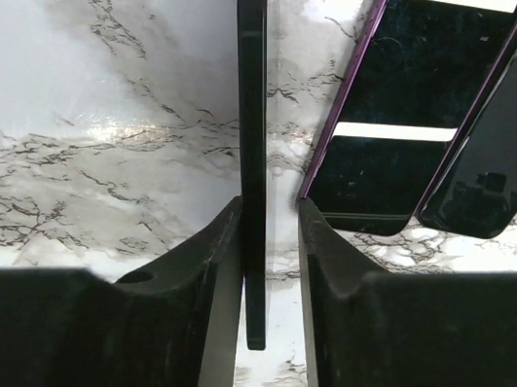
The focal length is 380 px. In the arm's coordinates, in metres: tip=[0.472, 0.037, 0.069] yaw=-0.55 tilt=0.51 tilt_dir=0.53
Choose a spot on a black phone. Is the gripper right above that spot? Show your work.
Black phone: at (246, 12)
Where the gripper would land: (253, 159)
Error right in the picture ≈ -0.009 m
Error up in the picture ≈ 0.072 m
Picture right, in the arm's axes = (cos(yaw), sin(yaw)) = (cos(-0.55), sin(-0.55)) = (0.853, -0.523)
Picture up, in the arm's axes = (-sin(yaw), cos(yaw)) = (0.523, 0.853)
Move = error right * picture right + error up * picture up = -0.009 * (0.853, -0.523) + 0.072 * (0.523, 0.853) = (0.030, 0.066) m
Target = tip + move = (0.472, 0.037) + (0.030, 0.066) = (0.502, 0.103) m
Distance to move = sqrt(0.030^2 + 0.066^2) = 0.072 m
Lined up (within 0.02 m)? 0.072 >= 0.02, so no
